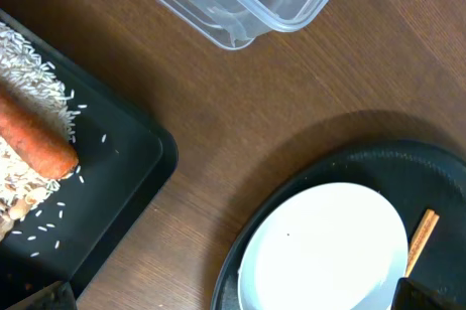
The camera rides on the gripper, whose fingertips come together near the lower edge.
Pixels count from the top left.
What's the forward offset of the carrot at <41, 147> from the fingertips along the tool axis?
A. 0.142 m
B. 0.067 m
A
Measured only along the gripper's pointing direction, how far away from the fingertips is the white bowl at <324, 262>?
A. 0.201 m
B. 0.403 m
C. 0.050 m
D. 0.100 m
A
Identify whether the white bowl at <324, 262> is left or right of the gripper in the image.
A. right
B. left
A
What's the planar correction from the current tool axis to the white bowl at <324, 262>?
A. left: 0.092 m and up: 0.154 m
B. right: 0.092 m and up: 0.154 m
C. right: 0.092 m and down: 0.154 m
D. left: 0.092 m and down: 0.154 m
C
